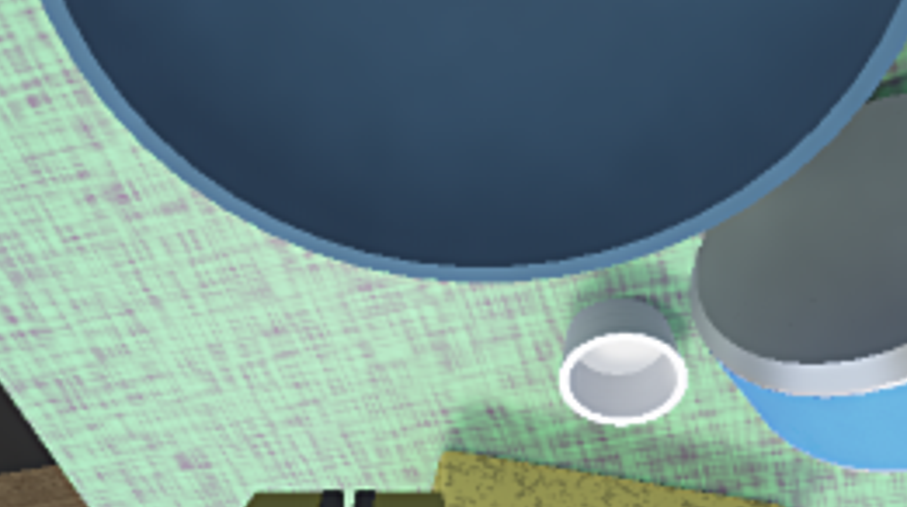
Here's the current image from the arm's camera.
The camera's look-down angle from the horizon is 51°.
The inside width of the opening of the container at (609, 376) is 30 mm.
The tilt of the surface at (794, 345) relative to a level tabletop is 89°.
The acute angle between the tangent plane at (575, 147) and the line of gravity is 27°.
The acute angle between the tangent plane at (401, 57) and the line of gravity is 48°.
